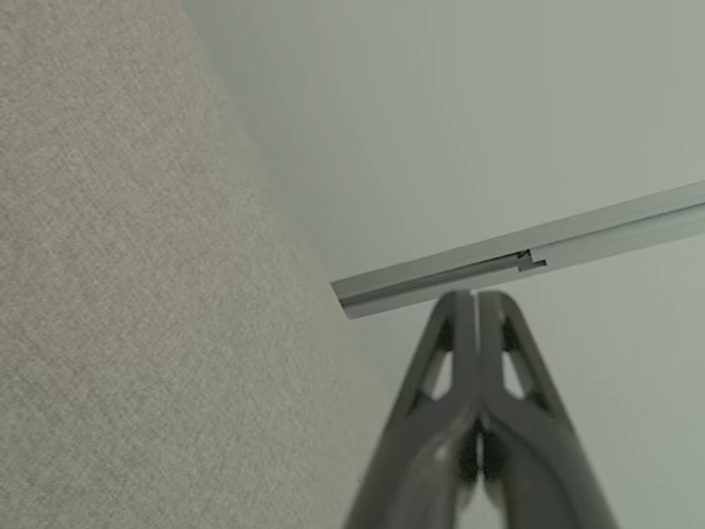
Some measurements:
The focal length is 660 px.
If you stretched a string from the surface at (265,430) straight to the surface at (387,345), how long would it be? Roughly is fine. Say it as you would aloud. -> Twenty-two inches.
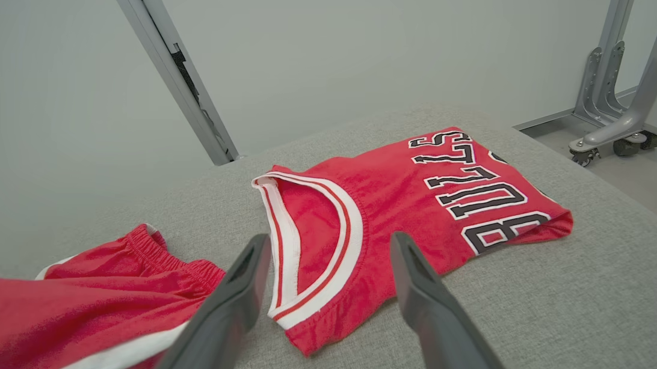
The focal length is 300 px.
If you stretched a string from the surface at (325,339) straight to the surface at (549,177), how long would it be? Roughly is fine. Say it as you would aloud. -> Ten inches.
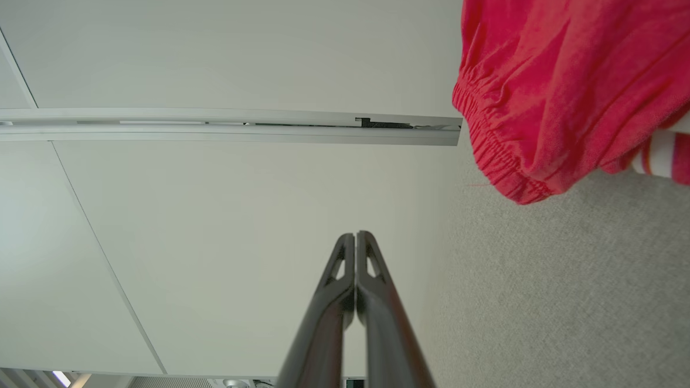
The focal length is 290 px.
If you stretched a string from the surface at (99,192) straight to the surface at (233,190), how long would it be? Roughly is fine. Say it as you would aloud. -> Fourteen inches.
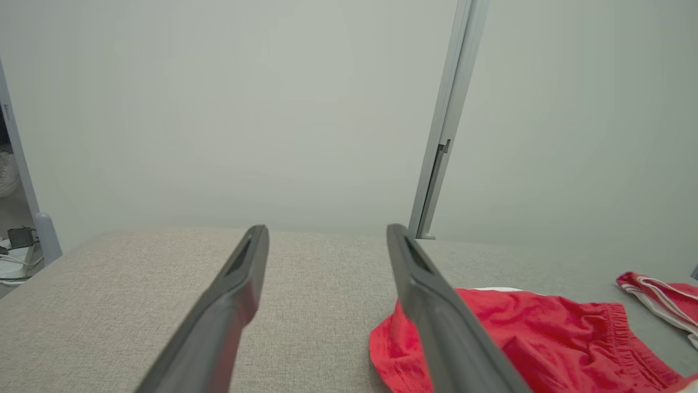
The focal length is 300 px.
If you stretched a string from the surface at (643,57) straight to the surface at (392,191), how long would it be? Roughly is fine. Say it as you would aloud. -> Twenty-seven inches.
